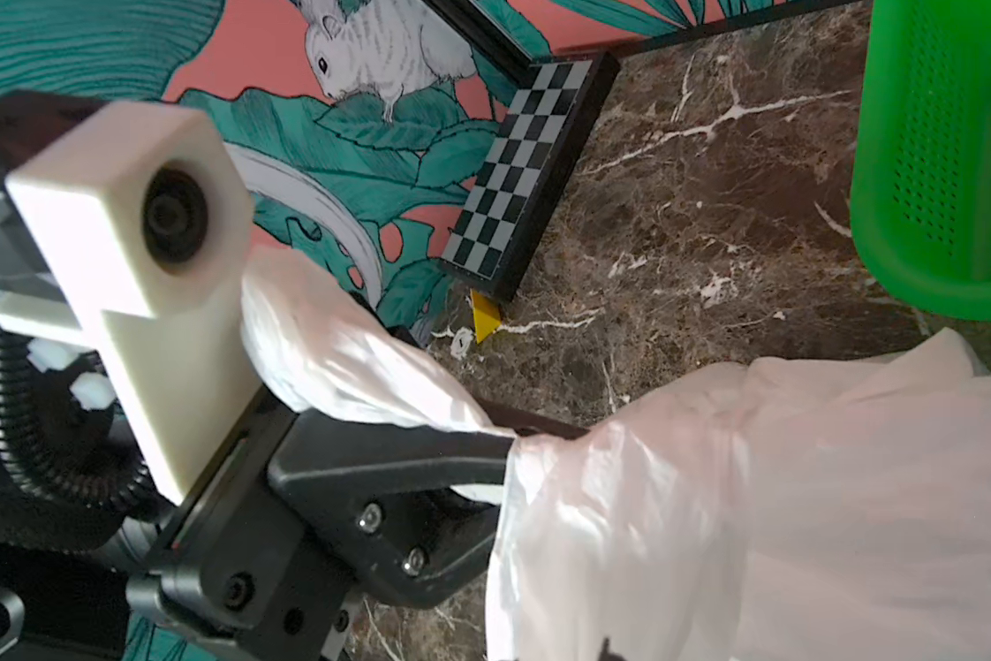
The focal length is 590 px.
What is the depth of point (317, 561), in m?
0.16
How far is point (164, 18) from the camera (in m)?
0.59
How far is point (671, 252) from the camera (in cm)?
53.2
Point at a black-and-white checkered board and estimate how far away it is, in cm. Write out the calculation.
Pixel: (533, 151)
Opposite edges: (474, 282), (575, 61)
Size in pixels = √((575 - 474)² + (282 - 61)²) = 243 px
Real size ≈ 26.6 cm
Depth = focal length · real size / size in pixels = 590 · 26.6 / 243 = 64.6 cm
